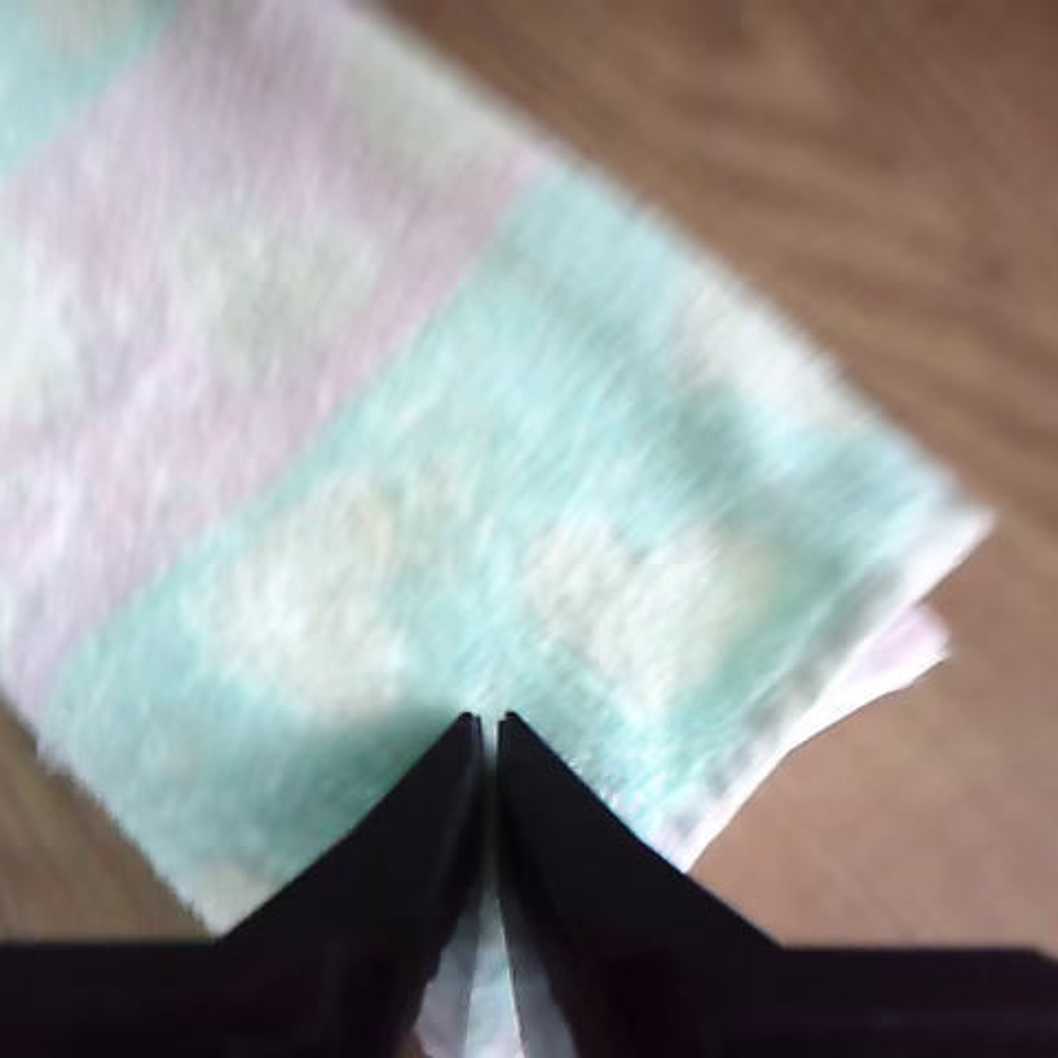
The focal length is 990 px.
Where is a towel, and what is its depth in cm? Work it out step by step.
Position in the image: (307, 441)
Endpoints: (0, 690), (534, 134)
Apparent size = sqrt((534 - 0)^2 + (690 - 134)^2) = 771 px
True size ≈ 12.9 cm
Depth = focal length * true size / apparent size = 990 * 12.9 / 771 = 16.6 cm
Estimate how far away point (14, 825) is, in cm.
16.2
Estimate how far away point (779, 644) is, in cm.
14.3
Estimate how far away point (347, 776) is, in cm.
14.4
